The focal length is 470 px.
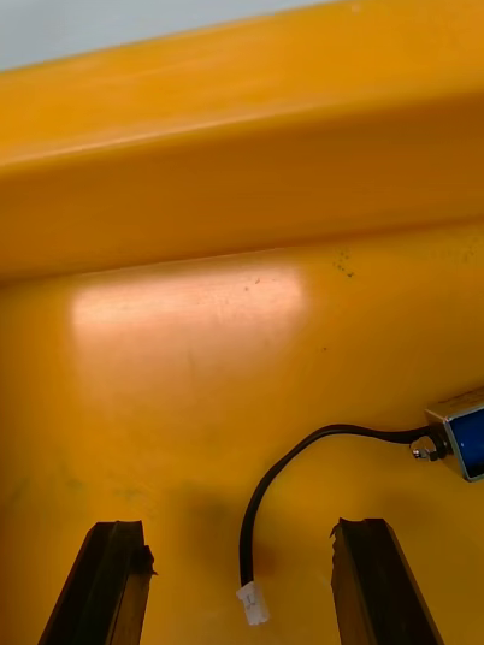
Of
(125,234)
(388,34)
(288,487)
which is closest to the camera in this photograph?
(388,34)

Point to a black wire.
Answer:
(252,520)

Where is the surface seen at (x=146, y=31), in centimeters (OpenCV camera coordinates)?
(-2.9, -8.7, 13.8)

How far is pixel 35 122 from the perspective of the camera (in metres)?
0.067

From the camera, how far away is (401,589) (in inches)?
3.20

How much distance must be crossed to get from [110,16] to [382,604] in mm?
165

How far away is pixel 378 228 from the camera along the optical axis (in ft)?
0.378

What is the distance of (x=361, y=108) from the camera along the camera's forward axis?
6.0 centimetres

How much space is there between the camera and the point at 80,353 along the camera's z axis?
135 millimetres

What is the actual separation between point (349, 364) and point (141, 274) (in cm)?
6.2

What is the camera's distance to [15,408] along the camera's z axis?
0.453 ft

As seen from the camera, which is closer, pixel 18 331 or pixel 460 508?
pixel 460 508

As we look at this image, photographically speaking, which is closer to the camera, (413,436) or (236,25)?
(236,25)

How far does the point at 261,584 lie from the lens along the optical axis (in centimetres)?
12.5

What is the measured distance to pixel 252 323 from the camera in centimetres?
12.7

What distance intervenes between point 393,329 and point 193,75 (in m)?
0.081

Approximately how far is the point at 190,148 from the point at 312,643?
0.406 ft

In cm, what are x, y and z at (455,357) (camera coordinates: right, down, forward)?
(5.3, 0.9, 11.8)
